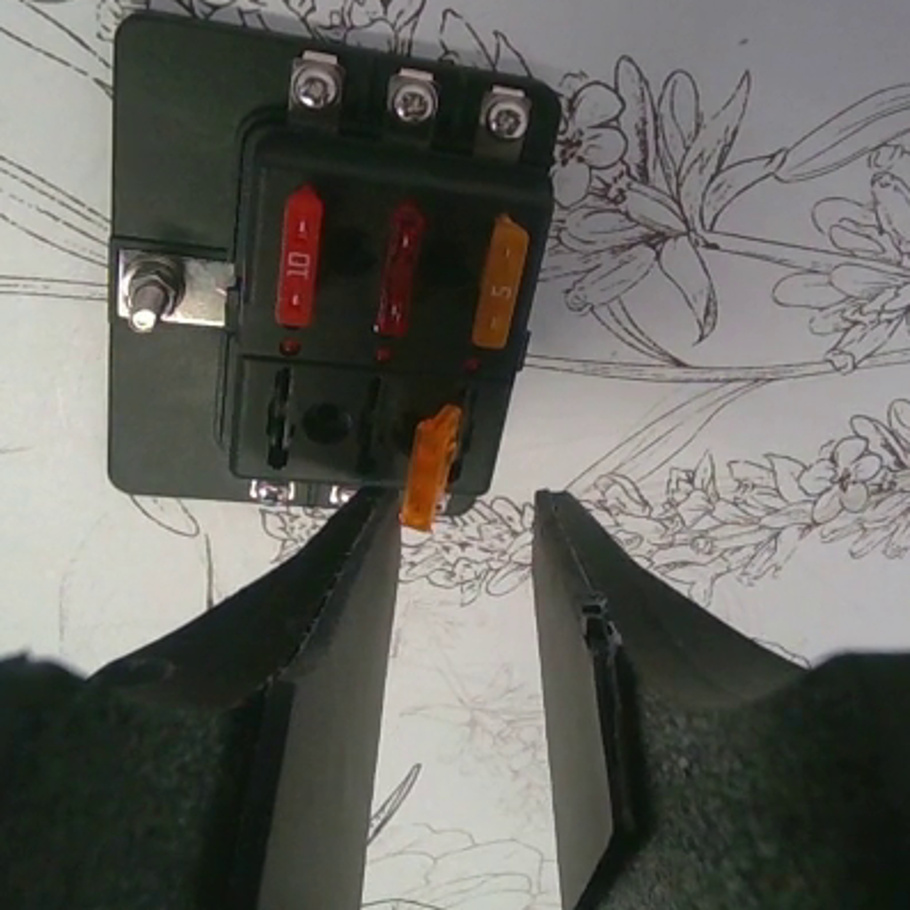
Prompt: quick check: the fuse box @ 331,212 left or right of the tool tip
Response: left

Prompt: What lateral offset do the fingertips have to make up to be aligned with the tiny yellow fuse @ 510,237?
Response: 1 cm to the right

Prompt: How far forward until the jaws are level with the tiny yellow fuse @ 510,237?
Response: 2 cm

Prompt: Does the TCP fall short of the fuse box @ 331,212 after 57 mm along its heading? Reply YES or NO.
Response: NO

